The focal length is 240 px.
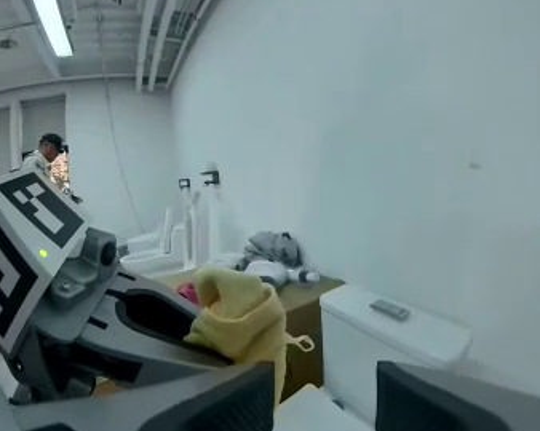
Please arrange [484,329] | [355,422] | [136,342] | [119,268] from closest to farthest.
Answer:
[136,342], [119,268], [484,329], [355,422]

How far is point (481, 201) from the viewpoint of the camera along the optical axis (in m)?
0.40

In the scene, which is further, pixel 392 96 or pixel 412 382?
pixel 392 96

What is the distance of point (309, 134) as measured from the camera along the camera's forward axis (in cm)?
90.4

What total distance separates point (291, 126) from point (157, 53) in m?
2.51

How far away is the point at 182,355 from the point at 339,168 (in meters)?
0.75

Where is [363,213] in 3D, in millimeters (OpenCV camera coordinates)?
(289, -11, 712)

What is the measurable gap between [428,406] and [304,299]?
28.56 inches

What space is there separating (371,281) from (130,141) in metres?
3.91

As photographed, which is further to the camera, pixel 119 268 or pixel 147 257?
pixel 147 257

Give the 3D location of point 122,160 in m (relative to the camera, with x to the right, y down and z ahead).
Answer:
(-2.202, -0.834, 3.442)

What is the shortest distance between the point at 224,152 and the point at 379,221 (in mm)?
1334

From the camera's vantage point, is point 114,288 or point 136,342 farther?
point 114,288

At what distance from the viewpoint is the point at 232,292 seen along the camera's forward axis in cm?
15.9

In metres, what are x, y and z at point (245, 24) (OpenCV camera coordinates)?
(-0.195, -1.155, 1.307)

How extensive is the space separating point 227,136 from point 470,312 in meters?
1.64

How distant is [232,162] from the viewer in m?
1.61

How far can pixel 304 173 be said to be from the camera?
3.145 feet

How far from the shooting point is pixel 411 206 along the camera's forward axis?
562 mm

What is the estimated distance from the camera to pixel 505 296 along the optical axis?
354 millimetres

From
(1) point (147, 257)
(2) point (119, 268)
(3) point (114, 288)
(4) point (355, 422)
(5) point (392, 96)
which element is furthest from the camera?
(1) point (147, 257)

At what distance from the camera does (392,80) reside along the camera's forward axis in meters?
0.57

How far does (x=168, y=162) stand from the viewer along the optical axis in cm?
370.0
